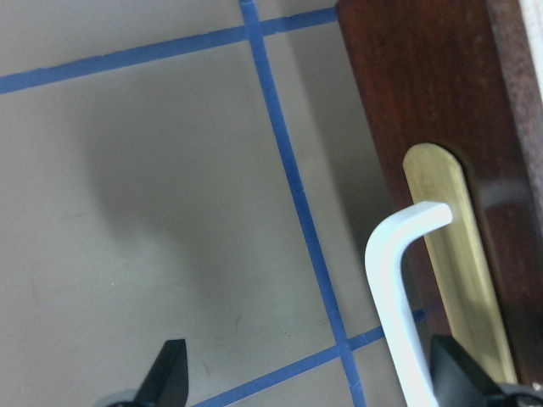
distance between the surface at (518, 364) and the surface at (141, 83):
250 millimeters
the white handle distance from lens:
155 millimeters
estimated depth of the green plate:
Not in the image
